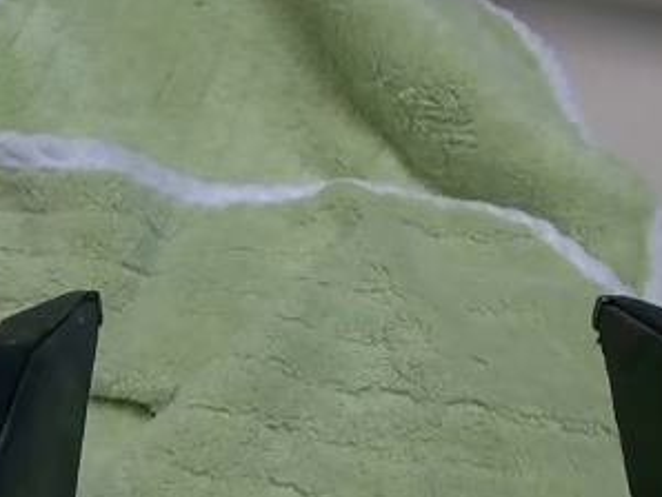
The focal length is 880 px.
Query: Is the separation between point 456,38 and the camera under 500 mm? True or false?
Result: True.
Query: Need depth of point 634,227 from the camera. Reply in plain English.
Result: Point 634,227 has a depth from the camera of 285 mm.
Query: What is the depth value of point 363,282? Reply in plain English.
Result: Point 363,282 is at a depth of 253 mm.
